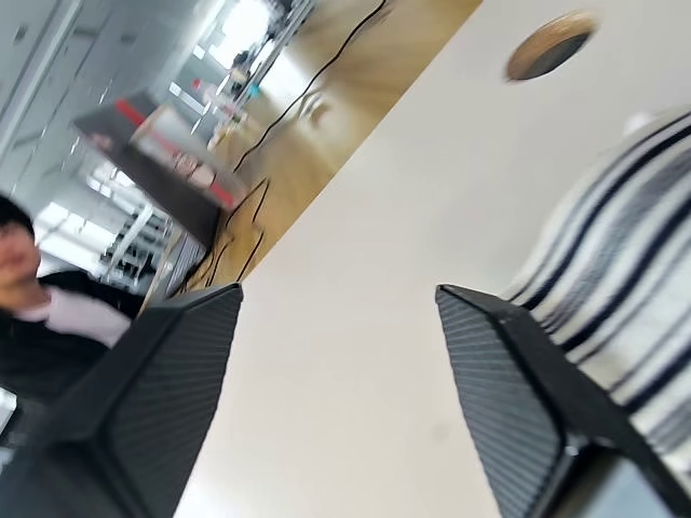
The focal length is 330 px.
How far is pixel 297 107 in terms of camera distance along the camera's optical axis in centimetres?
64.8

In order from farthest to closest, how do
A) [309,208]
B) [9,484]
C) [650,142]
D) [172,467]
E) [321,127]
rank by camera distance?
[321,127] > [309,208] > [650,142] > [172,467] > [9,484]

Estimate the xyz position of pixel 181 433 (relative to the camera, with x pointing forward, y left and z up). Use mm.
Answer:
(68, 34, -33)

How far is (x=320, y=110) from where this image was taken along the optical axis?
1.687 feet

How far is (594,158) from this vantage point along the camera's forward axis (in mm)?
134

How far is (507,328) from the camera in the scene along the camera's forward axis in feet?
0.21

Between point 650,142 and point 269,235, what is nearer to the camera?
point 650,142

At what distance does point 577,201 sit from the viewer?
4.69 inches

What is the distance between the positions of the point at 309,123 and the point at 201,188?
0.21 m

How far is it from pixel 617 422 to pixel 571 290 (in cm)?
7.4

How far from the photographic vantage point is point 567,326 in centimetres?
10.9

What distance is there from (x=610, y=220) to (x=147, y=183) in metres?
0.54

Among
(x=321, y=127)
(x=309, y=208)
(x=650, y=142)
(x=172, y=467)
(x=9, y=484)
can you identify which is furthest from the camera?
(x=321, y=127)

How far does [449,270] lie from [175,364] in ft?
0.43

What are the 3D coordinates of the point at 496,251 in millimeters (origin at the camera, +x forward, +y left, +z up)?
(147, -67, 11)

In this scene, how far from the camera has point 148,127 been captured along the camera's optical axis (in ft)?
1.56

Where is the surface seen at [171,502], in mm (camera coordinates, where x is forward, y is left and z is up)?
(65, 35, -45)

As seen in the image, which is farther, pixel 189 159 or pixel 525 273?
pixel 189 159

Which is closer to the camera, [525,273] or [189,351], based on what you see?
[189,351]

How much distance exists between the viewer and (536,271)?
12.5 cm

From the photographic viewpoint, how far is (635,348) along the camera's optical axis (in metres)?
0.09

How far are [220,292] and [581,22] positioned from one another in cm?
23.6

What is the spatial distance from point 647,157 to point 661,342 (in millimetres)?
60
